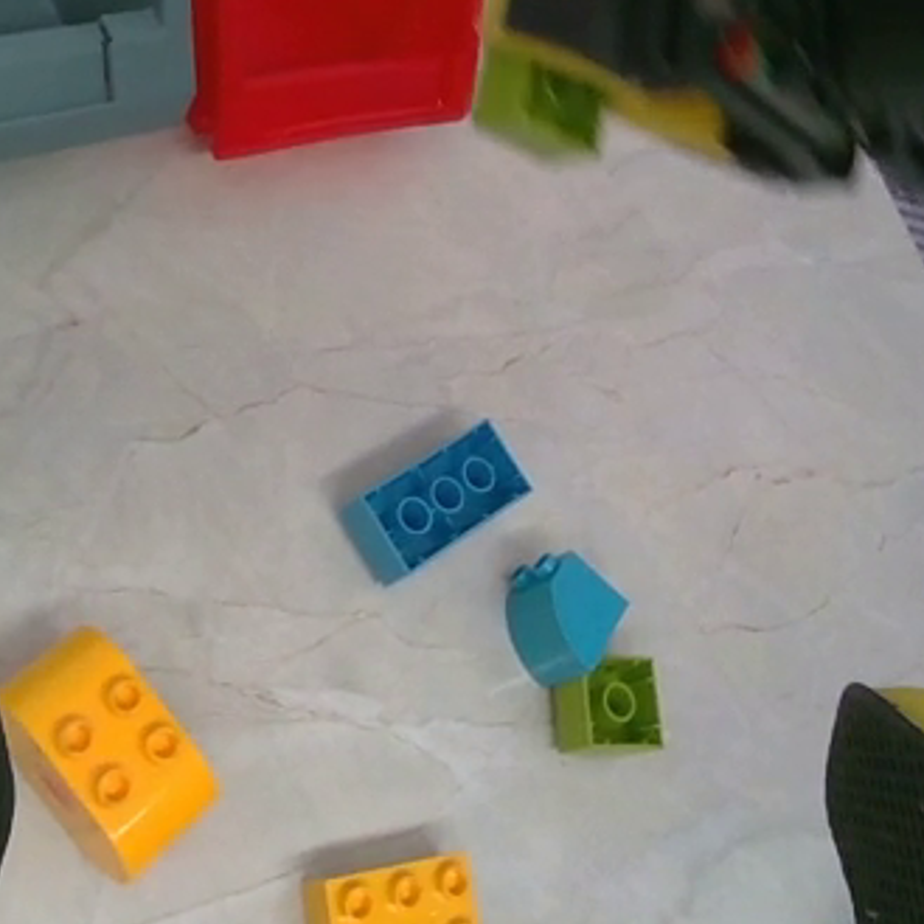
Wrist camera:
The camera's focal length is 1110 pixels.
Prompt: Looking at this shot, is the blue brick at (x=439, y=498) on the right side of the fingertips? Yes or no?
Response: yes

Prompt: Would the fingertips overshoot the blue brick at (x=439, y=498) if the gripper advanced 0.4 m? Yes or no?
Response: yes

